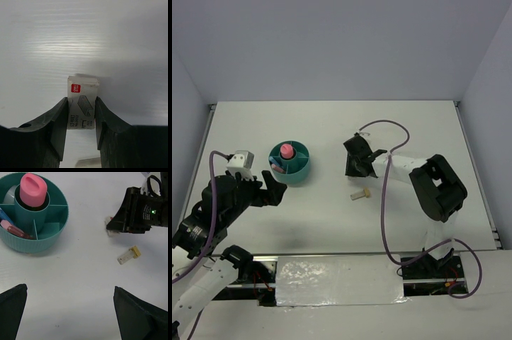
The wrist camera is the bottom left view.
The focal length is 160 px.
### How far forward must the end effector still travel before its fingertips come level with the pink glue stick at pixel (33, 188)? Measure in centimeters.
17.5 centimeters ahead.

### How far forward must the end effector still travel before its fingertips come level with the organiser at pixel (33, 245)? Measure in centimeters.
14.9 centimeters ahead.

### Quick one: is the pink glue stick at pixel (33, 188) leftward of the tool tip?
Yes

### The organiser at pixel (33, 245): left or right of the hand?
I'd say left.

